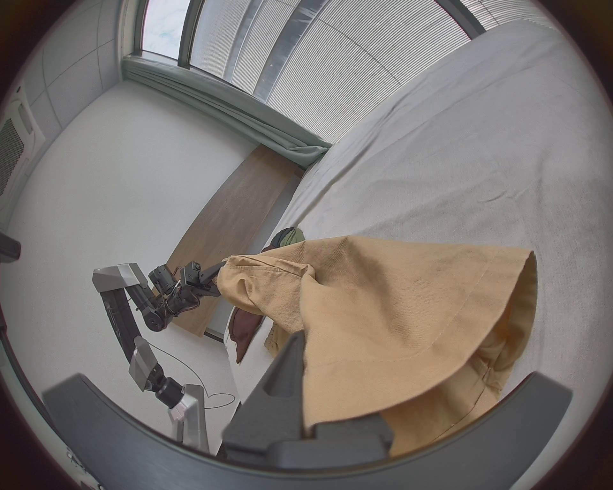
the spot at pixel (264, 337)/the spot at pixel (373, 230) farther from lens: the spot at pixel (264, 337)
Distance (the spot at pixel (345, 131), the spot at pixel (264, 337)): 1.322 m
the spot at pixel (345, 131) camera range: 1.052 m
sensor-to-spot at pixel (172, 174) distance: 0.918 m
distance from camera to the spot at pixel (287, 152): 1.194 m
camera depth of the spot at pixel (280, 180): 1.283 m
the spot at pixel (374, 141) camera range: 0.484 m
